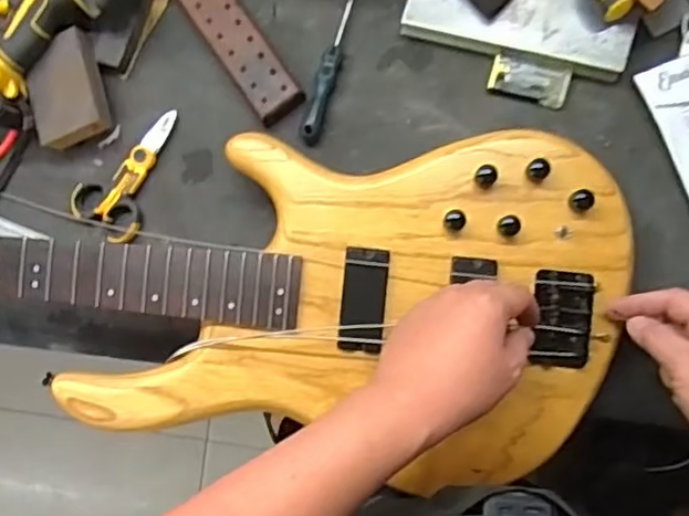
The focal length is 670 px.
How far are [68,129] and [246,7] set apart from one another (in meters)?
0.213

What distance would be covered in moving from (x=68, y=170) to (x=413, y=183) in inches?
14.26

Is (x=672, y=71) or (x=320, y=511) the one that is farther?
(x=672, y=71)

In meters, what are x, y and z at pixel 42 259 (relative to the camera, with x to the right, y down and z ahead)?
(-0.273, 0.001, 0.581)

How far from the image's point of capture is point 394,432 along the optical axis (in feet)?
1.383

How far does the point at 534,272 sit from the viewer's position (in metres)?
0.586

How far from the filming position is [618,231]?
0.582m

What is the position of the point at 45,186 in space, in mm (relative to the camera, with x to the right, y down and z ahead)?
(-314, -75, 679)

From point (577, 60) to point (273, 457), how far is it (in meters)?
0.444

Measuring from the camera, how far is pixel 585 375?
0.574 m

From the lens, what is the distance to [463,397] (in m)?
0.448

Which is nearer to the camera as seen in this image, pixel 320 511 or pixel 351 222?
pixel 320 511

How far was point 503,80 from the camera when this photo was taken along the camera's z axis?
0.643 metres

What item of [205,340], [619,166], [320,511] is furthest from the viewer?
[619,166]

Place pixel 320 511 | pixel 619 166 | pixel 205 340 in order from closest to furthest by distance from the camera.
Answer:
pixel 320 511 → pixel 205 340 → pixel 619 166

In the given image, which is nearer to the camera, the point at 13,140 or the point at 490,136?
the point at 490,136

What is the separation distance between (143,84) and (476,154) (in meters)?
0.349

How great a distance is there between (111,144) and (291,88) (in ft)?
0.646

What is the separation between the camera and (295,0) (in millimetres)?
675

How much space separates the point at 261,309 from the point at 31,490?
1.178 m

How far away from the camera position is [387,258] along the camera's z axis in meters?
0.588

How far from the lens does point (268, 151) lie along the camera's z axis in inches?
23.29

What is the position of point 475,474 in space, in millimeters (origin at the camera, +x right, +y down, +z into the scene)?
(110, 185, 574)
